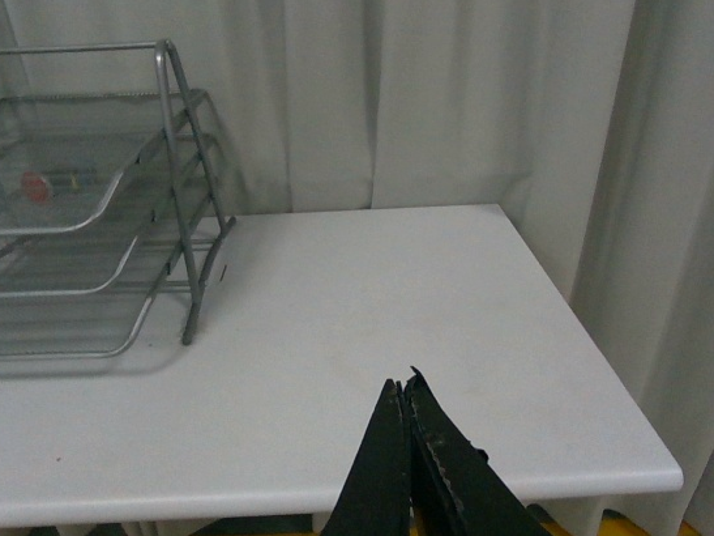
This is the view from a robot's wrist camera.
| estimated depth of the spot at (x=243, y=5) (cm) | 60.4 |
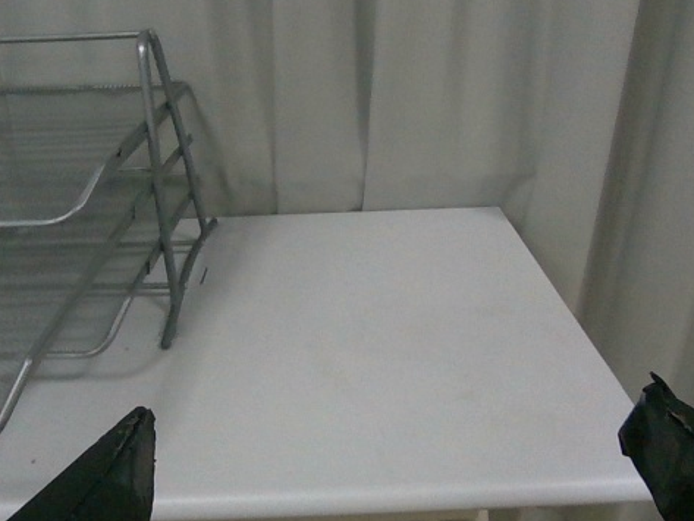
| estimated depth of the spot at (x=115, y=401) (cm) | 48.4 |
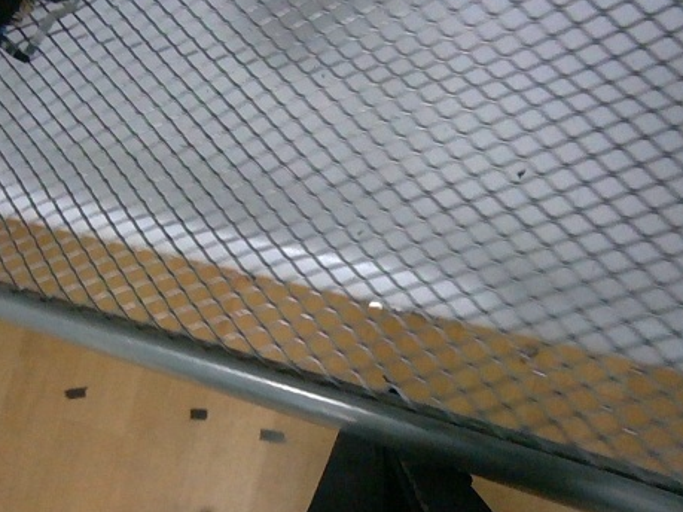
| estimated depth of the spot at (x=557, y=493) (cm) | 8.0 |
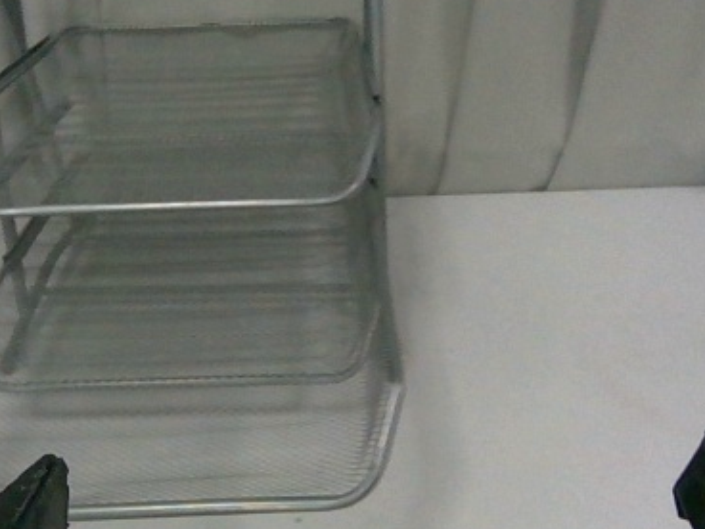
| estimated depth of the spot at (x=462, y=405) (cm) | 52.7 |
